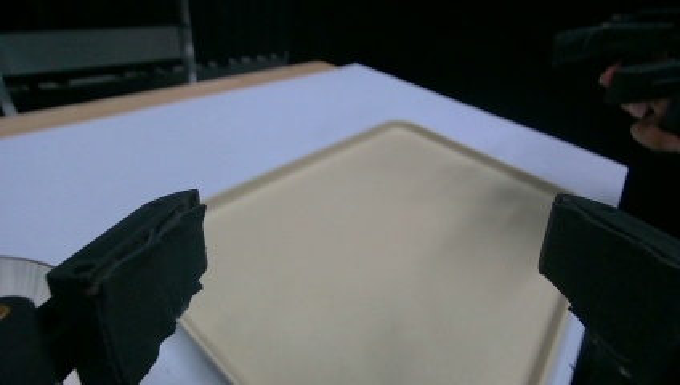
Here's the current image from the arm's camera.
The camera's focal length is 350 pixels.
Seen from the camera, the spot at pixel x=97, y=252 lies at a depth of 6.1cm.
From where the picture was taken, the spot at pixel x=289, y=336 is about 21.4cm away.
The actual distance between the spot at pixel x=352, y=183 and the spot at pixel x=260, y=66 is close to 241.7cm.
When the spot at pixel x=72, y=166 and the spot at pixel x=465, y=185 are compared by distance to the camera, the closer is the spot at pixel x=72, y=166.
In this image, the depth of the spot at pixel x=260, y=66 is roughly 252.3cm.
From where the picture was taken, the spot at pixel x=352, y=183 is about 36.1cm away.
